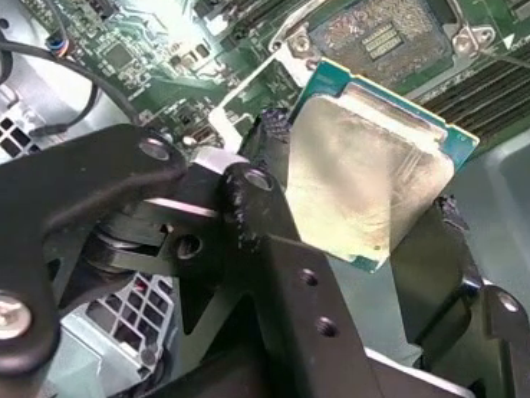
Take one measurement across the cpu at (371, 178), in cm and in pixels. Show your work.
Physical size ≈ 4.0 cm
Opposite edges: (289, 135), (427, 207)
Size in the image = √((427 − 289)² + (207 − 135)²) = 156 px
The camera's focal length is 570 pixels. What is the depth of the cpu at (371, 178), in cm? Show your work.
Distance = focal length × physical size ÷ size in the image = 570 × 4.0 ÷ 156 = 14.6 cm
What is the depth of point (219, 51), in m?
0.304
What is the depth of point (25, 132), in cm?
33.9
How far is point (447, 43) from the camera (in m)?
0.296
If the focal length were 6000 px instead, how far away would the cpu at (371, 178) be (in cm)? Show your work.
Distance = focal length × physical size ÷ size in the image = 6000 × 4.0 ÷ 156 = 153.8 cm
